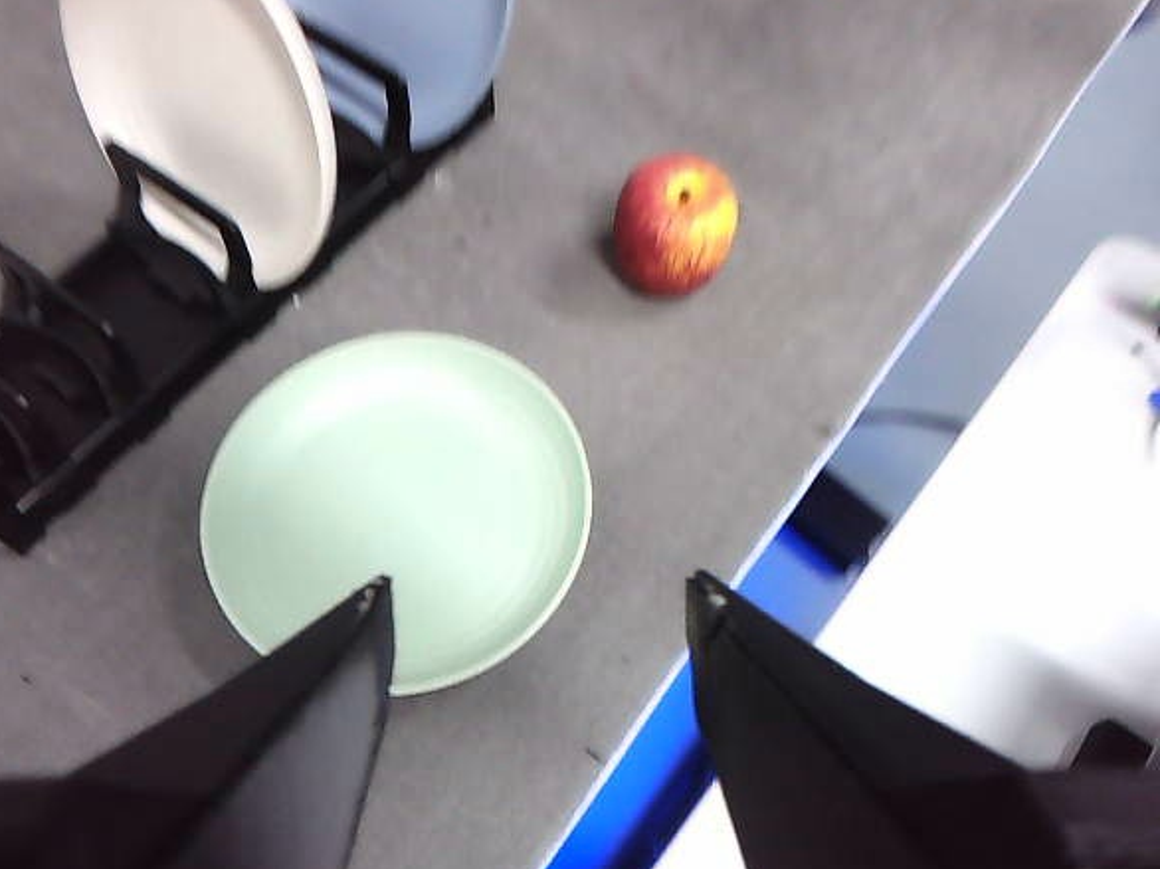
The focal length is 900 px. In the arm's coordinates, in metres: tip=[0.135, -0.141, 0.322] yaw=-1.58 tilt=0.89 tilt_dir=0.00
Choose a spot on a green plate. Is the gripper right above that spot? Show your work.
Green plate: pixel (418, 460)
Going straight down, the gripper lands at: (559, 841)
Error right in the picture ≈ -0.074 m
Error up in the picture ≈ 0.189 m
Picture right, in the arm's axes = (cos(yaw), sin(yaw)) = (cos(-1.58), sin(-1.58)) = (-0.009, -1.000)
Picture up, in the arm's axes = (-sin(yaw), cos(yaw)) = (1.000, -0.009)
Move = error right × picture right + error up × picture up = -0.074 × (-0.009, -1.000) + 0.189 × (1.000, -0.009) = (0.190, 0.072) m
New position = tip + move = (0.135, -0.141) + (0.190, 0.072) = (0.325, -0.069) m
Length of the move = √(0.190² + 0.072²) = 0.203 m
Lined up (within 0.02 m)? 0.203 ≥ 0.02, so no
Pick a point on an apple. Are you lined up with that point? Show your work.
Apple: pixel (677, 202)
Going straight down, the gripper lands at: (559, 841)
Error right in the picture ≈ 0.073 m
Error up in the picture ≈ 0.318 m
Picture right, in the arm's axes = (cos(yaw), sin(yaw)) = (cos(-1.58), sin(-1.58)) = (-0.009, -1.000)
Picture up, in the arm's axes = (-sin(yaw), cos(yaw)) = (1.000, -0.009)
Move = error right × picture right + error up × picture up = 0.073 × (-0.009, -1.000) + 0.318 × (1.000, -0.009) = (0.317, -0.076) m
New position = tip + move = (0.135, -0.141) + (0.317, -0.076) = (0.452, -0.217) m
Length of the move = √(0.317² + (-0.076)²) = 0.326 m
Lined up (within 0.02 m)? 0.326 ≥ 0.02, so no
